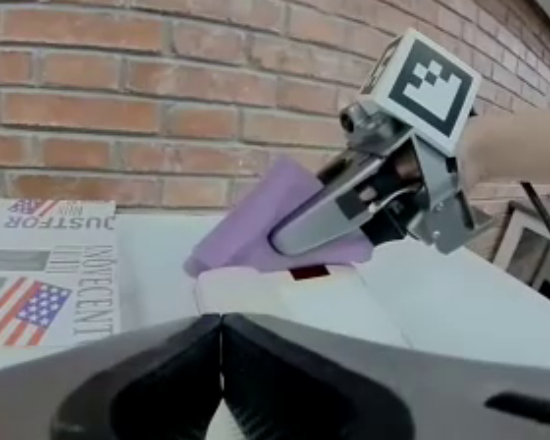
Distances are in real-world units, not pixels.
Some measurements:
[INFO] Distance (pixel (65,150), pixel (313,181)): 0.35 m
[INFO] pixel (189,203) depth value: 0.48 m
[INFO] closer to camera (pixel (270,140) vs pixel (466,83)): pixel (466,83)
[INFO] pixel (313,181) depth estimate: 0.24 m
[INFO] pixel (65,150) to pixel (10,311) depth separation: 0.17 m
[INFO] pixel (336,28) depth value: 0.46 m
